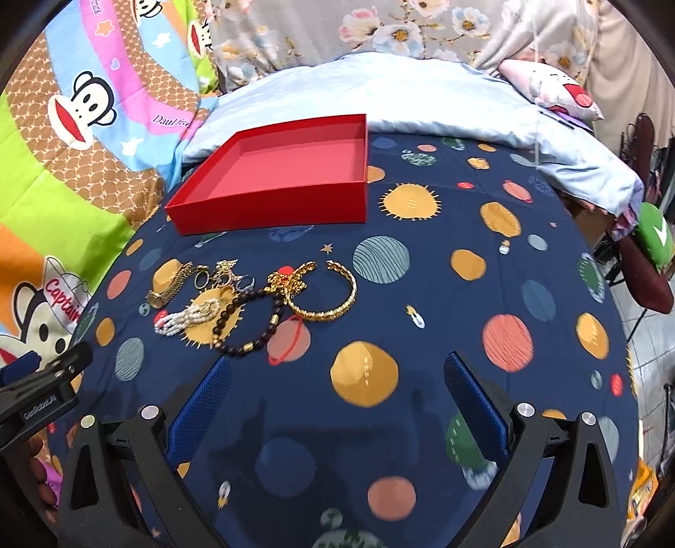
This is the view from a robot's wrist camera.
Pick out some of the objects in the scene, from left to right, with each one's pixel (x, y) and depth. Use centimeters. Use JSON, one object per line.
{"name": "white pearl bracelet", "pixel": [171, 324], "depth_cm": 20.1}
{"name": "dark beaded bracelet", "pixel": [249, 295], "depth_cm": 22.3}
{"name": "red box", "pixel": [313, 171], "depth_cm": 34.6}
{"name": "ring", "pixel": [334, 314], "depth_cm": 20.1}
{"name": "light blue blanket", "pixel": [396, 94], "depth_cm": 50.0}

